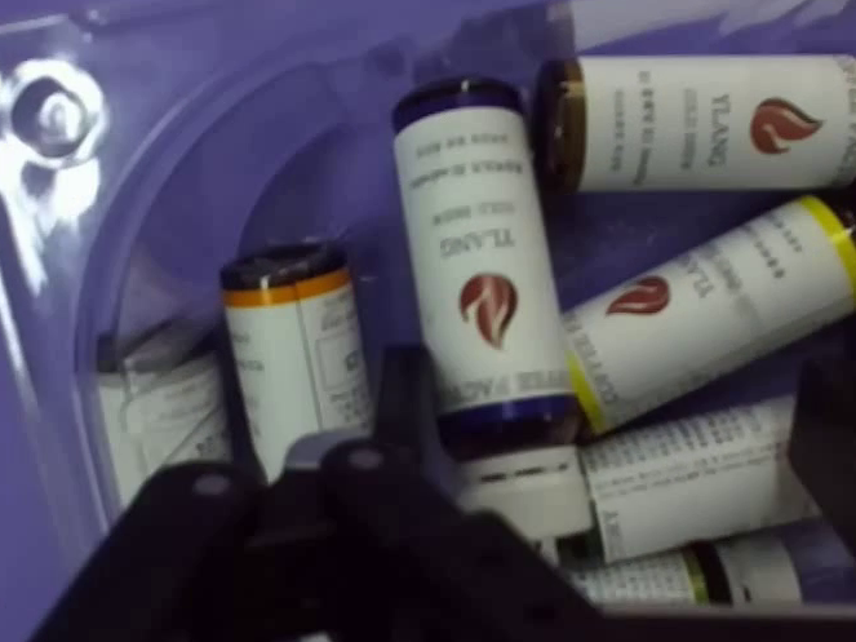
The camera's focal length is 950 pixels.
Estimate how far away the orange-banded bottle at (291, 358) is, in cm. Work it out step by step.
Real span ≈ 2.3 cm
Opposite edges: (235, 369), (361, 345)
Span in pixels = √((361 - 235)² + (369 - 345)²) = 128 px
Distance from the camera = focal length × real span / span in pixels = 950 × 2.3 / 128 = 17.1 cm
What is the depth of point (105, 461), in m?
0.173
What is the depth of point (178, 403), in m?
0.169
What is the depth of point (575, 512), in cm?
16.4
